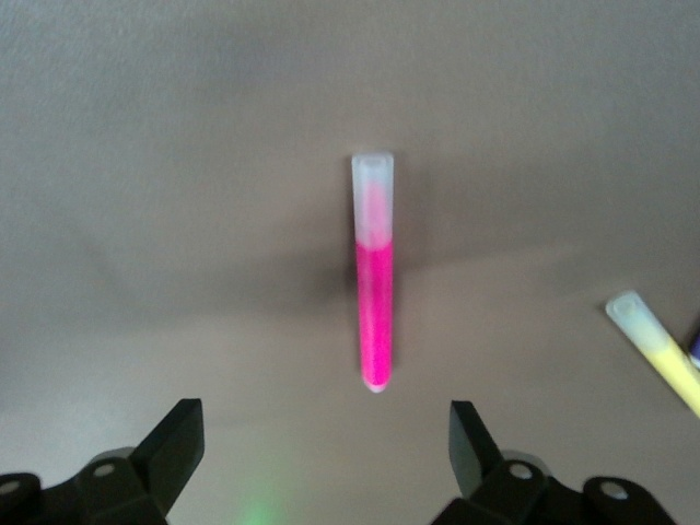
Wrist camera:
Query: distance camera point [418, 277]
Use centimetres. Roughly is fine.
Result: Approximately 20 cm.
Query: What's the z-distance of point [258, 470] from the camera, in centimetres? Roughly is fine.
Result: Close to 32 cm.
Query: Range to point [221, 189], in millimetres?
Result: About 171 mm.
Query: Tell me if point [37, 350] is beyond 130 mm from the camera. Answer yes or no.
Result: Yes.
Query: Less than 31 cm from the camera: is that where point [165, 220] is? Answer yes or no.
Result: Yes.
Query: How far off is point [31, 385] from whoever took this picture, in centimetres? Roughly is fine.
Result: Close to 25 cm.
